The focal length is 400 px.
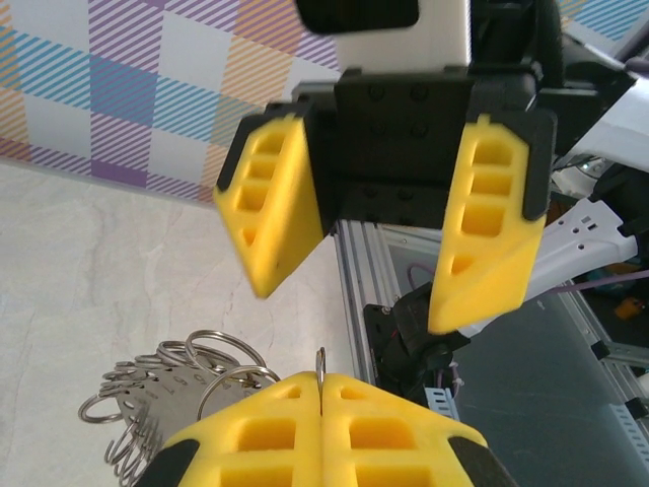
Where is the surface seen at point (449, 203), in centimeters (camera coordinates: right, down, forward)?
(3.7, -1.2, 11.3)

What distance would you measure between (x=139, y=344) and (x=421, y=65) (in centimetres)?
43.5

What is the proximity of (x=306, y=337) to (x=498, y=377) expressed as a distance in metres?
0.32

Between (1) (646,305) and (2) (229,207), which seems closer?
(2) (229,207)

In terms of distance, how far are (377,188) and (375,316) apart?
45.8 cm

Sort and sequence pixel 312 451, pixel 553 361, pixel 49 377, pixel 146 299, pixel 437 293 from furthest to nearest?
pixel 553 361 → pixel 146 299 → pixel 49 377 → pixel 437 293 → pixel 312 451

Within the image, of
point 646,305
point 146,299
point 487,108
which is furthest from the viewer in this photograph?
point 646,305

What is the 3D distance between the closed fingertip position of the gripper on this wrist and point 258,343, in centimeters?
44.0

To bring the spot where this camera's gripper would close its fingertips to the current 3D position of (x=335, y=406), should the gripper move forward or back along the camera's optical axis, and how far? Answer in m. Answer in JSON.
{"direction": "back", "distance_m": 0.019}

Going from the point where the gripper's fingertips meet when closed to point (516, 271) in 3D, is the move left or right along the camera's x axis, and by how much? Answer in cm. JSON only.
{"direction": "right", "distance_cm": 5.2}

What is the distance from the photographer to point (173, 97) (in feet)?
1.93

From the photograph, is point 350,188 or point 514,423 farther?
point 514,423

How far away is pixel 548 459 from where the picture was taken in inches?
21.98

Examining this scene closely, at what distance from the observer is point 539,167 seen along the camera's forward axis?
110 millimetres

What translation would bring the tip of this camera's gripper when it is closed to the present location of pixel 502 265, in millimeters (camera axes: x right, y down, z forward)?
(47, -30, 10)

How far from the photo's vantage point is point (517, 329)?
728mm

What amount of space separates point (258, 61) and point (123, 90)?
0.20m

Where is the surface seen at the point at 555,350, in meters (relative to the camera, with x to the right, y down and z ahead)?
(0.435, 0.195, 0.726)

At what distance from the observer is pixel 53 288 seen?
0.46 metres

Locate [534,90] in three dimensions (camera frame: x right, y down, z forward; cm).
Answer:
(6.9, -4.9, 12.7)

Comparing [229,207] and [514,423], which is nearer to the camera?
[229,207]

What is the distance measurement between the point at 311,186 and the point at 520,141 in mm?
77

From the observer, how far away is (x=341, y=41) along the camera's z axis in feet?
0.49

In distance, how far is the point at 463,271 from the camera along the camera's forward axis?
10.4 centimetres

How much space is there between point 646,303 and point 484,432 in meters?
2.65

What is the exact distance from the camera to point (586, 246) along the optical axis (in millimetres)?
376

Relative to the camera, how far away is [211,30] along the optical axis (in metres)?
0.53
